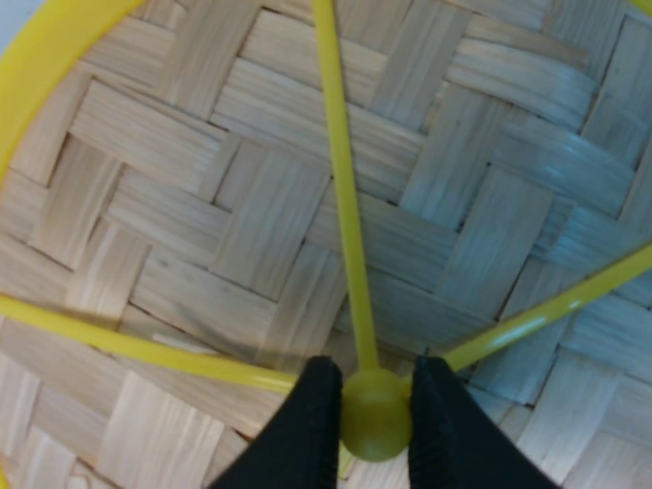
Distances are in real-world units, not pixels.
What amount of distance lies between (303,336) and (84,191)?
62mm

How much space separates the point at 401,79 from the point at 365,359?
0.204 feet

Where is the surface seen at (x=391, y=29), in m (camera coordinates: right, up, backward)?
(0.014, 0.047, -0.135)

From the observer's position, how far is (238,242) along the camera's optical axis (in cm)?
14.2

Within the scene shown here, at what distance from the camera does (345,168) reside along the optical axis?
0.139 metres

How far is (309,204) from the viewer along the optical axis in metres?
0.140

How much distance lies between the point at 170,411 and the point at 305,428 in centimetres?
6.5

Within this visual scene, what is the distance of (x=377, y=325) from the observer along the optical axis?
135mm

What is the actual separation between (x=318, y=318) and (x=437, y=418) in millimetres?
51

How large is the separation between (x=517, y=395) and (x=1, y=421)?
124 mm

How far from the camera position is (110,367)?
14.6 cm

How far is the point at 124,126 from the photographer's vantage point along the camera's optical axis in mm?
144

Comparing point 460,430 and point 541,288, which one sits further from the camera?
point 541,288

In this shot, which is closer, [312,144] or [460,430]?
[460,430]

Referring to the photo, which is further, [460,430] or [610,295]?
[610,295]

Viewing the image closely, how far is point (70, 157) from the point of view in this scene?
0.148 m

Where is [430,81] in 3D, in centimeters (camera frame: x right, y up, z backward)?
(2.3, 3.6, -13.5)

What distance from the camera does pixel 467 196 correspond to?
0.137 meters

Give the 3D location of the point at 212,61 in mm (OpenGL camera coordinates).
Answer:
(-25, 41, -139)

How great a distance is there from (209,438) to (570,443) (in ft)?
0.266

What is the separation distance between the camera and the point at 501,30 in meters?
0.131
